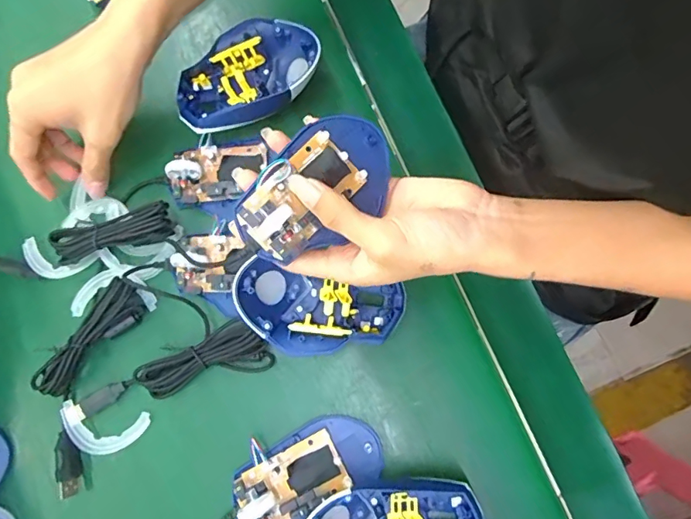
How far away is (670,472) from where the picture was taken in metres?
0.839

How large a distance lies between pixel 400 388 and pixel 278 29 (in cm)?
30.0

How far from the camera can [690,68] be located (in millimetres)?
234

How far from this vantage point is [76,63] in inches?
12.62

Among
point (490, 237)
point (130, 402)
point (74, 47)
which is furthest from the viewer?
point (130, 402)

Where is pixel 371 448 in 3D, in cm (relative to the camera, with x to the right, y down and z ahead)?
(1.9, 13.9, 35.1)

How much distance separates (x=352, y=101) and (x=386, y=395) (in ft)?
0.814

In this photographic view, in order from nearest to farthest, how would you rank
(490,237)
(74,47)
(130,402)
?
1. (490,237)
2. (74,47)
3. (130,402)

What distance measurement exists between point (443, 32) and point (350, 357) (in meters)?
0.303

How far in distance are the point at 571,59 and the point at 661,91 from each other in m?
0.052

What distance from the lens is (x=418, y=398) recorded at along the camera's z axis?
359mm

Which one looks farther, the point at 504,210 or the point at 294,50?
the point at 294,50

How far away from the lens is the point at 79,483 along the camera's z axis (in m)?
0.354

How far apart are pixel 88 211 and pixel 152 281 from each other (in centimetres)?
7.9

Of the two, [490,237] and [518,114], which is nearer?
[490,237]

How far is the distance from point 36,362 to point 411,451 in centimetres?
31.6

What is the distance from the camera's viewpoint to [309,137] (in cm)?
30.7

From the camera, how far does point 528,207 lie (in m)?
0.300

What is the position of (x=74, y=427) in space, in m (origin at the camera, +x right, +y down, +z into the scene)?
(-0.203, 0.126, 0.356)

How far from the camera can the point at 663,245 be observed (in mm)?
298

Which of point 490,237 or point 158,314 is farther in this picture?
point 158,314

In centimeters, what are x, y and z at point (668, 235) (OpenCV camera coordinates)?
(20.3, -1.5, 29.8)

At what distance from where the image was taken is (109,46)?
0.317 m
